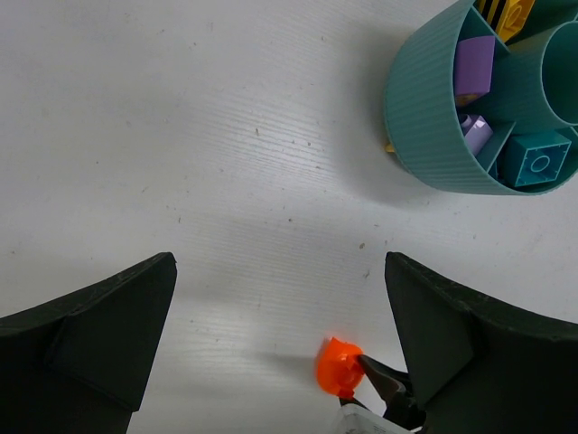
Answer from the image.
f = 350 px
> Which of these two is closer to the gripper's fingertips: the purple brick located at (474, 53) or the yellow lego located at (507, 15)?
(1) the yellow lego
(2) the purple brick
2
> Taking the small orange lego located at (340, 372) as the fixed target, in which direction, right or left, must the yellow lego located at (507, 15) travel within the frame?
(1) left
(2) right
1
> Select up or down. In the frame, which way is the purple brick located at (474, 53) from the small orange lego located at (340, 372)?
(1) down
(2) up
2
